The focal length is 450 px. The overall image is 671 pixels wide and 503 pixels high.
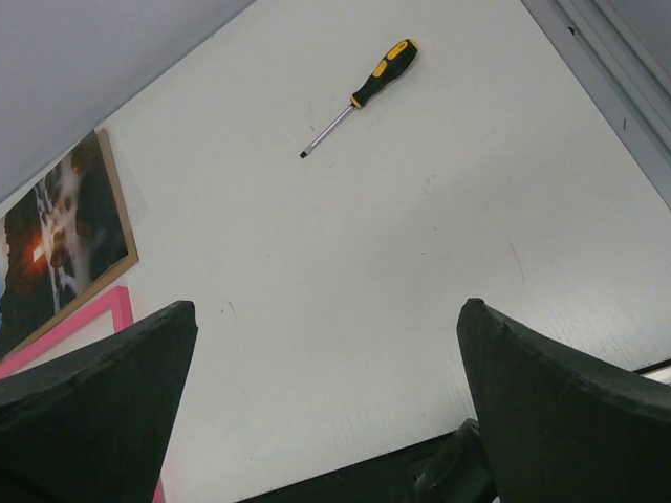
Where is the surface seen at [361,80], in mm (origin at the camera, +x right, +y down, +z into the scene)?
(34, -238, 621)

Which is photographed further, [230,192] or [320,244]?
[230,192]

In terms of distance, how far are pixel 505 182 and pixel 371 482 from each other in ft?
1.17

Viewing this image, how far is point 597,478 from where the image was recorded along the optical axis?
0.239 feet

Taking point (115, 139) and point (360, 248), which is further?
point (115, 139)

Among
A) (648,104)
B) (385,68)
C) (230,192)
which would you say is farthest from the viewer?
(230,192)

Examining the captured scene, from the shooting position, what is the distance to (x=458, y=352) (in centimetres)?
46.7

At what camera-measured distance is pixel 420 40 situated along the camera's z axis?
1.959 feet

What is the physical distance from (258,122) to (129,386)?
2.061 feet

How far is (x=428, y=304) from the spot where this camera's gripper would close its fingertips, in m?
0.36

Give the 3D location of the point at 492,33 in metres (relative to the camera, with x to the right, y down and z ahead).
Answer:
(0.193, -0.271, 0.556)

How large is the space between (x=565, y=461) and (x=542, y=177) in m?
0.46

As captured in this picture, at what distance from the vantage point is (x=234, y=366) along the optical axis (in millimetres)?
586

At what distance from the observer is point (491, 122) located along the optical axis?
20.73 inches

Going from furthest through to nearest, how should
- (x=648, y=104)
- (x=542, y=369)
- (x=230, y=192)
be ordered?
(x=230, y=192), (x=648, y=104), (x=542, y=369)

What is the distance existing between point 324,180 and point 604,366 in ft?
1.74

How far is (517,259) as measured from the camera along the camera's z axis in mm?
474

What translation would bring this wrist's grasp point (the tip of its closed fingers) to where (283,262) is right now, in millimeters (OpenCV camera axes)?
(-65, -4, 445)

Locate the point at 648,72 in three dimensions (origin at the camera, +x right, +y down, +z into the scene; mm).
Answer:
(328, -188, 472)

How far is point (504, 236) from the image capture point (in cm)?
48.6

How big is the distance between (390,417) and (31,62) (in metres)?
0.80

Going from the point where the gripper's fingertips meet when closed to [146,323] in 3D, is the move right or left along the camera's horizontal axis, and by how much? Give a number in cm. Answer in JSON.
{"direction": "left", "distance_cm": 4.5}

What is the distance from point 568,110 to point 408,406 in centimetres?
36.6

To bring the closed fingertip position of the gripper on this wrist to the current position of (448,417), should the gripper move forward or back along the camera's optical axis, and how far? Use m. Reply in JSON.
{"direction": "forward", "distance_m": 0.305}

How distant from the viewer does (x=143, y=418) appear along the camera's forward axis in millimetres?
106

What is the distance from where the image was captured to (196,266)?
2.160 feet
